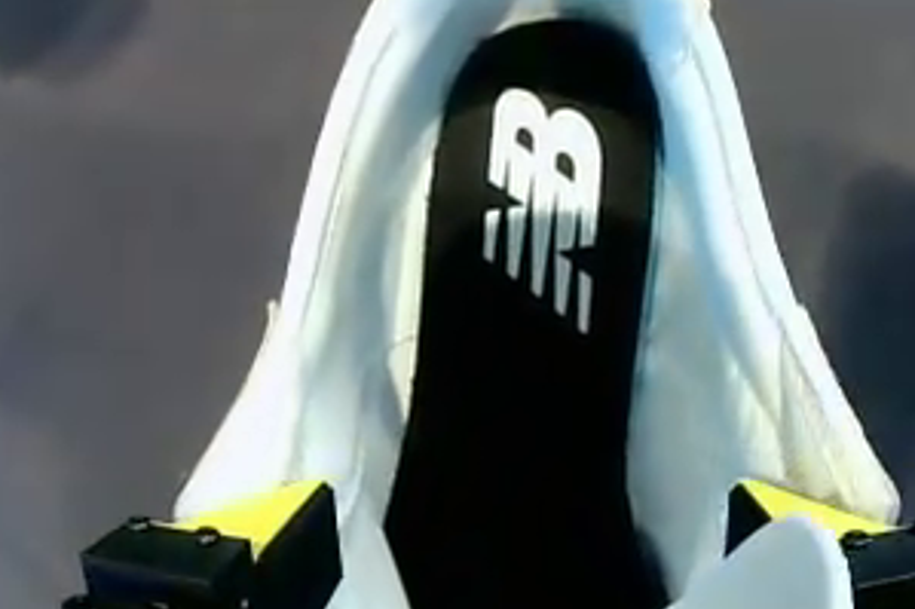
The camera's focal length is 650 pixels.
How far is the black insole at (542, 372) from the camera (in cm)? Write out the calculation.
Real size: about 5.3 cm
Endpoints: (413, 374), (630, 372)
Size in the image = sqrt((630 - 413)^2 + (374 - 372)^2) = 217 px
Distance from the camera = focal length * real size / size in the image = 650 * 5.3 / 217 = 15.9 cm
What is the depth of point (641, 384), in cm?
15.4
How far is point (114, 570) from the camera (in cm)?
6.1
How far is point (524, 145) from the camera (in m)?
0.159
